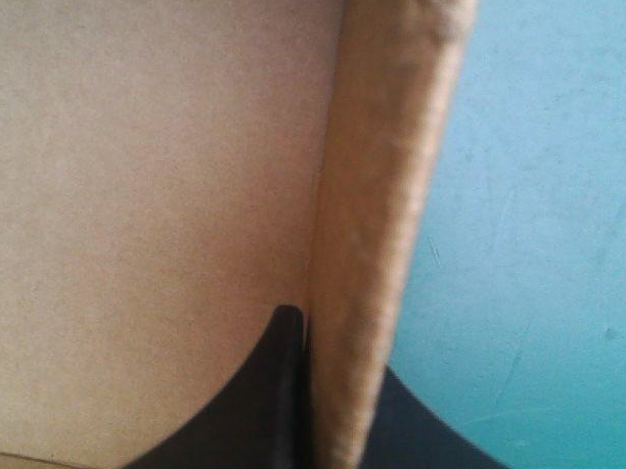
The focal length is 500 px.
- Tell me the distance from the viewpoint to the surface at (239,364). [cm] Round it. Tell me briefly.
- Seen from the camera, the surface at (239,364) lies at a depth of 20 cm.
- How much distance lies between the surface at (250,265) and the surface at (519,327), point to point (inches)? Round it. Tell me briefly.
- Straight-line distance, the surface at (250,265) to the surface at (519,327): 4 in.
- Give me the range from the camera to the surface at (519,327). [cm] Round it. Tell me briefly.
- The distance from the camera to the surface at (519,327) is 20 cm.
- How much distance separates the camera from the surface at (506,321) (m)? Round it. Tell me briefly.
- Measured from the camera, the surface at (506,321) is 0.20 m away.
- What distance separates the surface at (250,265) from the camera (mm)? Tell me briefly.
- The range from the camera to the surface at (250,265) is 192 mm.
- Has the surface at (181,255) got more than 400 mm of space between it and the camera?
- nope
